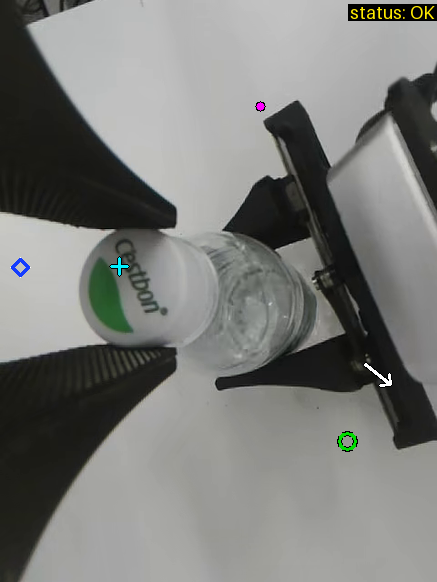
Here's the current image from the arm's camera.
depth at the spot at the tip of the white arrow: 6 inches
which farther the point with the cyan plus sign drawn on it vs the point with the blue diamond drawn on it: the point with the blue diamond drawn on it
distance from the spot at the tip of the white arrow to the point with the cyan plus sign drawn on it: 4 inches
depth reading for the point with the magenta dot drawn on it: 11 inches
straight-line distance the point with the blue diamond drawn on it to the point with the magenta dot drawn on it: 7 inches
